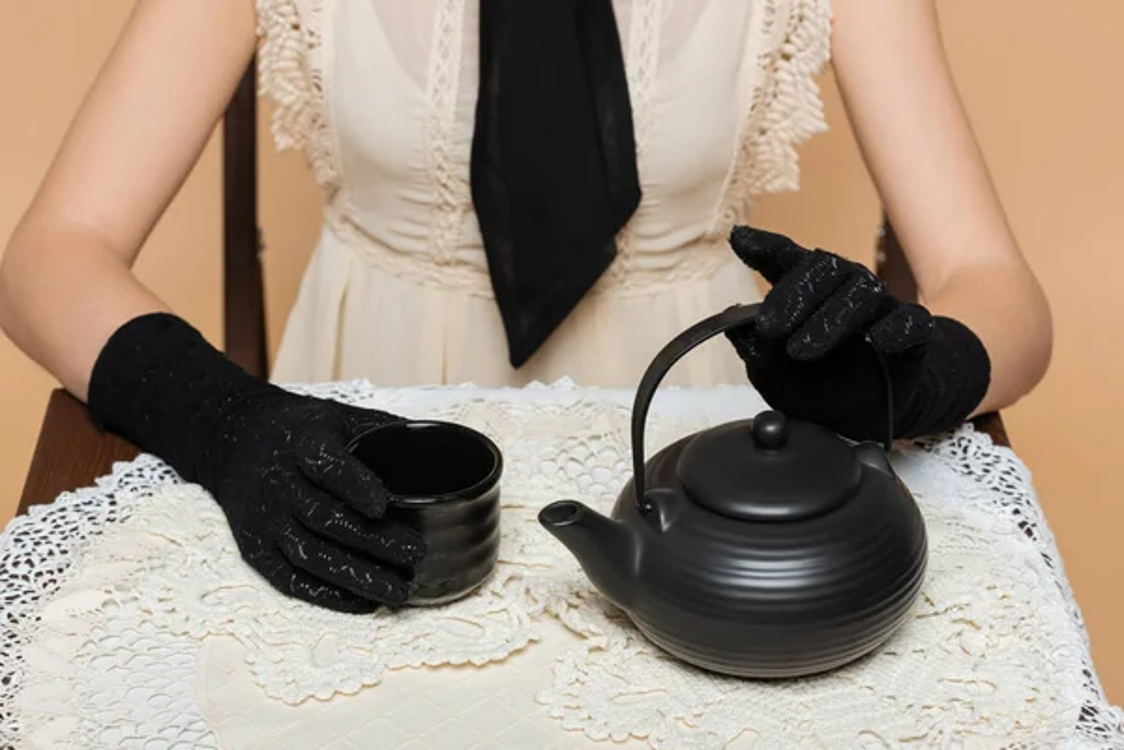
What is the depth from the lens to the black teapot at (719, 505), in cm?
80.5
